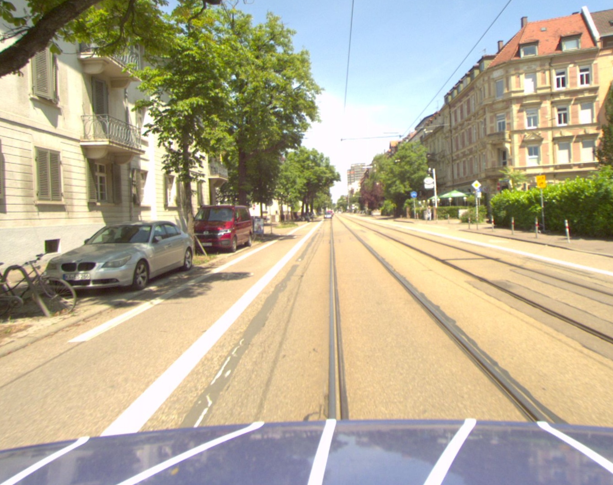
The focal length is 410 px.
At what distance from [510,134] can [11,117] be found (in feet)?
132

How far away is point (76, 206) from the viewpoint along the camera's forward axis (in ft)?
50.8

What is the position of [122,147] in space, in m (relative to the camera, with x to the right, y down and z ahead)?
(-7.22, -3.80, 16.56)

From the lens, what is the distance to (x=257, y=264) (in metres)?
13.9

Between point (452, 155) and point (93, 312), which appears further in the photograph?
point (452, 155)

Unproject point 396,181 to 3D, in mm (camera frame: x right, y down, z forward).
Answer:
(14324, -9591, 63714)

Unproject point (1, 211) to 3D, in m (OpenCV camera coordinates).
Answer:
(-8.50, -0.91, 12.08)

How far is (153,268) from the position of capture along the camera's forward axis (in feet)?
31.9

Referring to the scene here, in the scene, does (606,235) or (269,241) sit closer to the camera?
(606,235)

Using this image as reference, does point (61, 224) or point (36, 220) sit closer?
point (36, 220)

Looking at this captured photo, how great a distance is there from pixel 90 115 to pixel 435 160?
55.8 m

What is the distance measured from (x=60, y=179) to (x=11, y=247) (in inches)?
124

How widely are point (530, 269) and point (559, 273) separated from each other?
0.86m

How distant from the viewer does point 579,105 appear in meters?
36.6

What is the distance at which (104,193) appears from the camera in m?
17.7

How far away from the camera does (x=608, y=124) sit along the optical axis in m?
35.7

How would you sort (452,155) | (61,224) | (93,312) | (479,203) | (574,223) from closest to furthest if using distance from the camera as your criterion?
(93,312)
(61,224)
(574,223)
(479,203)
(452,155)

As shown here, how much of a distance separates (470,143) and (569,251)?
37210mm

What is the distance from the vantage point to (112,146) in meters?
15.8

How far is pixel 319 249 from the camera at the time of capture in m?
17.4

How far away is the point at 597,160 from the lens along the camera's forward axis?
36382 mm

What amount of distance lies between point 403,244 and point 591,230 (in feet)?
25.6

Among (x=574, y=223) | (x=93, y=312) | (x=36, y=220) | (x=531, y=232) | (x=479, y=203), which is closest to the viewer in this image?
(x=93, y=312)
